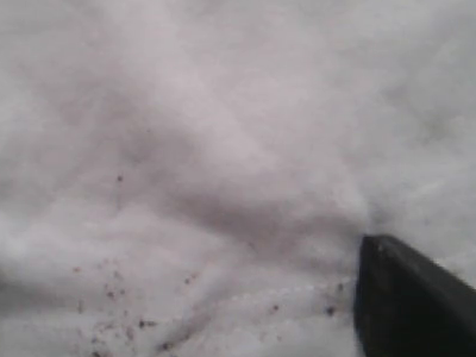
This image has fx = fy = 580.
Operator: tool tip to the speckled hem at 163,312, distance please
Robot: approx. 0.7 cm
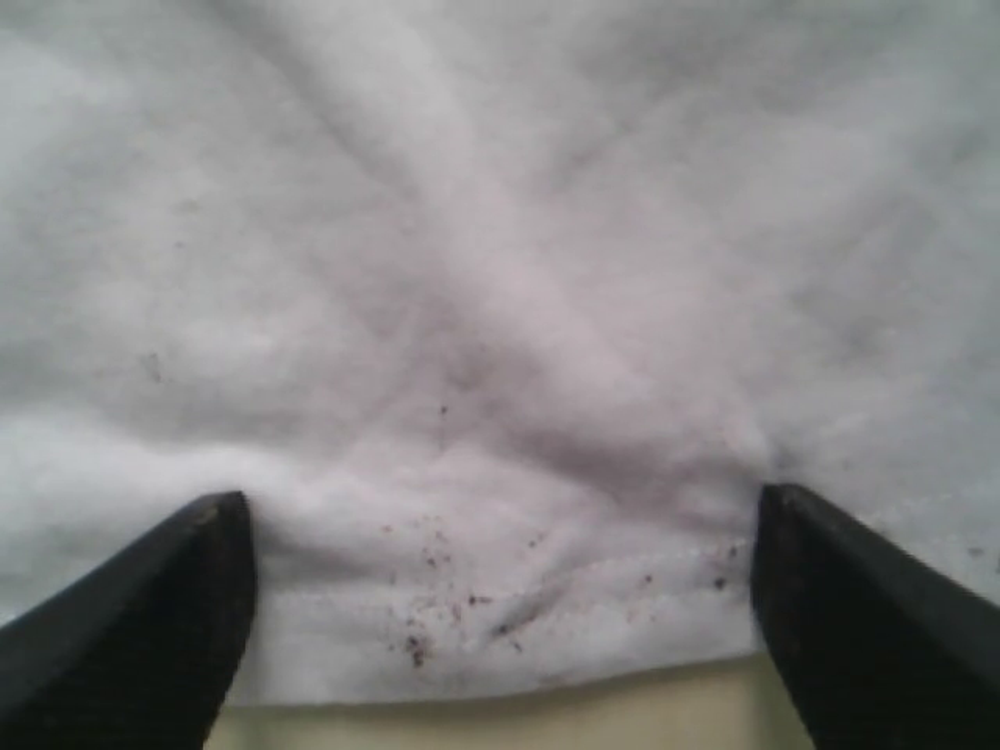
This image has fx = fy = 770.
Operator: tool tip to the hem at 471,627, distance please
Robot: approx. 1.4 cm
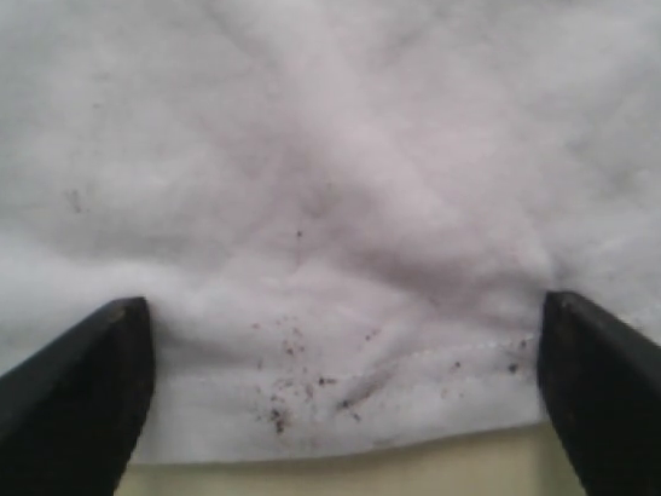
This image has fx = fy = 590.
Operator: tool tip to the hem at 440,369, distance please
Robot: approx. 2.0 cm
